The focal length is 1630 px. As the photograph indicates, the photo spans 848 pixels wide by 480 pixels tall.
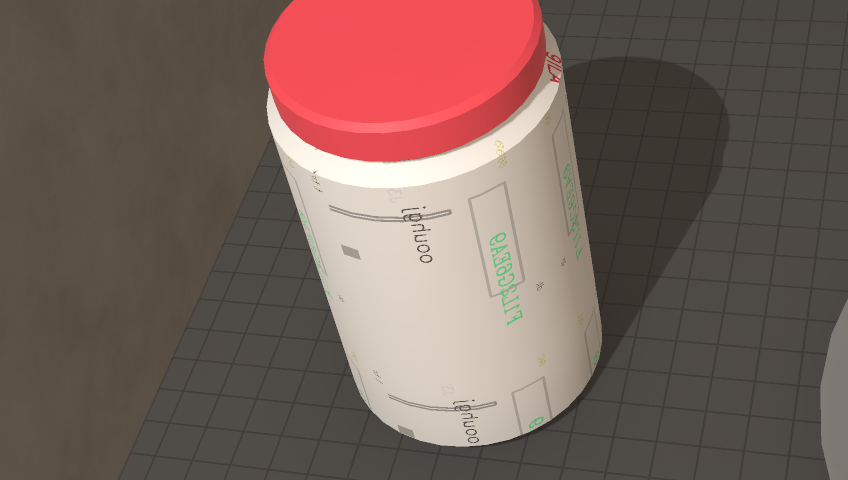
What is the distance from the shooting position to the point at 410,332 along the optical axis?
0.507m

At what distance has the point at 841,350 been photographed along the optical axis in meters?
0.530

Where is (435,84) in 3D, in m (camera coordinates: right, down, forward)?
(0.003, -0.043, 0.456)

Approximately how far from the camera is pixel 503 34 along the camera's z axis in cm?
46.5

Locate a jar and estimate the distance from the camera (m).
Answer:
(440, 207), 0.465 m

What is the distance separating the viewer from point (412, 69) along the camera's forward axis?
462mm

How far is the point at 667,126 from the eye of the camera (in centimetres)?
64.5

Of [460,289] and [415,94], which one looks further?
[460,289]

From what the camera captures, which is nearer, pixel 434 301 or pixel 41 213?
pixel 434 301

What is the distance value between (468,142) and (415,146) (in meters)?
0.015

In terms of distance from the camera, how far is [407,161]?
1.504 feet

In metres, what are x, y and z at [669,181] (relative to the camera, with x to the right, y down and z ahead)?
(0.094, -0.022, 0.624)

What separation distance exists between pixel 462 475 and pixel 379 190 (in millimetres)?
130

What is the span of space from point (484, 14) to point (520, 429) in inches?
5.85

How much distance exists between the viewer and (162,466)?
57.3cm

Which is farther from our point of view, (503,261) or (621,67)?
(621,67)

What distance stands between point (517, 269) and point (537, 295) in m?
0.017

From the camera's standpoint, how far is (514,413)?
0.539 meters
